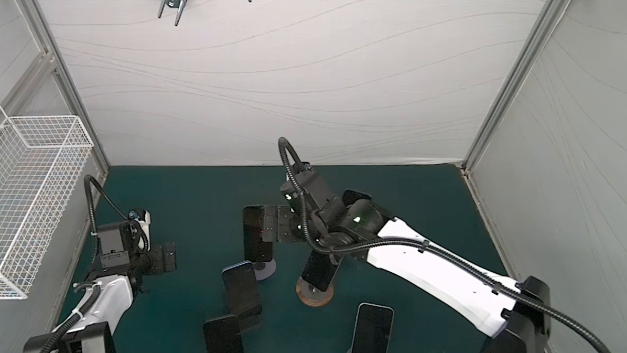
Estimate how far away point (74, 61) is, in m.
0.99
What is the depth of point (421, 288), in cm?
52.5
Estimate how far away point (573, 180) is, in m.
0.85
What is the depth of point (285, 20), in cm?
91.5
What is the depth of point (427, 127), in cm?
117.6
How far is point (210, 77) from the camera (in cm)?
103.5
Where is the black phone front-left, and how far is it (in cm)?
(226, 351), 77.6 cm
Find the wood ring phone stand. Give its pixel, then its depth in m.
(310, 296), 0.950 m
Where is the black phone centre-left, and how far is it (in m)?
(240, 285), 0.822 m
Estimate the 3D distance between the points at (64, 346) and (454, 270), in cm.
49.5
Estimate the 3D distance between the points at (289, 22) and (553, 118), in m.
0.67
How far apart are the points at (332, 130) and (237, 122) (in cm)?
29.5
